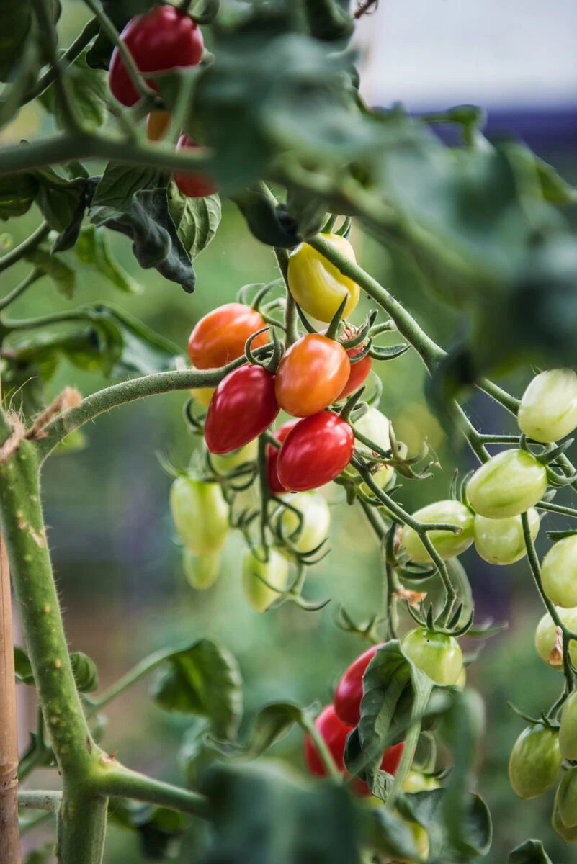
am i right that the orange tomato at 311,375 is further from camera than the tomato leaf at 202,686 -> No.
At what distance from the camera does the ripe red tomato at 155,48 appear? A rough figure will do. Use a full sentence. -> The distance from the camera to the ripe red tomato at 155,48 is 40cm.
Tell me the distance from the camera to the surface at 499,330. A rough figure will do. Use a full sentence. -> Along the camera's viewing axis, the surface at 499,330 is 30cm out.
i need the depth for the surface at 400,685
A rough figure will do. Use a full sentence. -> The estimated depth of the surface at 400,685 from the camera is 44cm.
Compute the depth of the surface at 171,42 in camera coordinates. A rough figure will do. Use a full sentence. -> Along the camera's viewing axis, the surface at 171,42 is 40cm out.
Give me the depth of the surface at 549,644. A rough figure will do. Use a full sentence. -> The distance between the camera and the surface at 549,644 comes out to 48cm.
